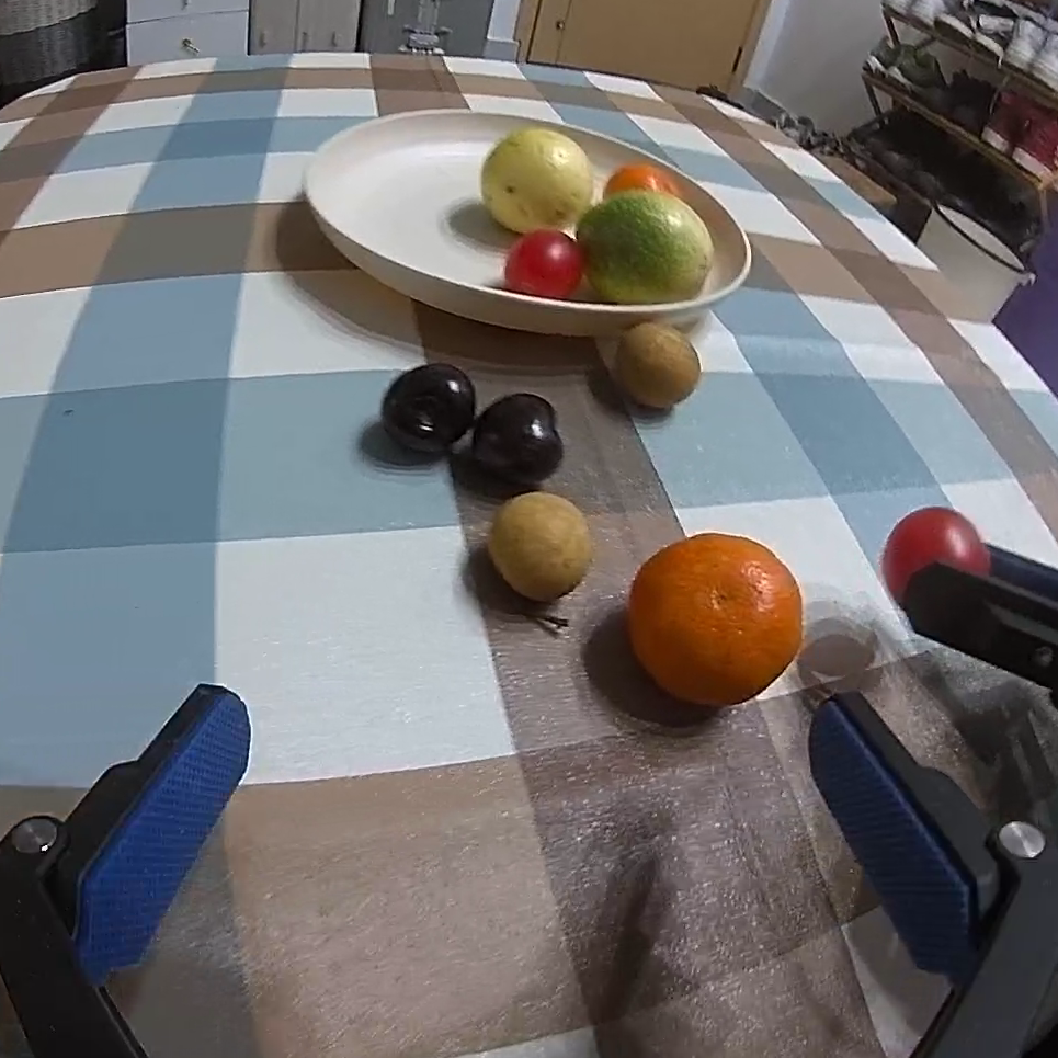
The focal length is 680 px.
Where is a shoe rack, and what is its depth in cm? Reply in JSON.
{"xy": [1007, 50], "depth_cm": 94.9}
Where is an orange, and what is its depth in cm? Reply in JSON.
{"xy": [713, 617], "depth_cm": 13.9}
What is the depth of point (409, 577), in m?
0.17
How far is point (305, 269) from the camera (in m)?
0.25
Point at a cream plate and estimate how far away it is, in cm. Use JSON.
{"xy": [384, 188], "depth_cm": 28.7}
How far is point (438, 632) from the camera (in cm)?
16.0
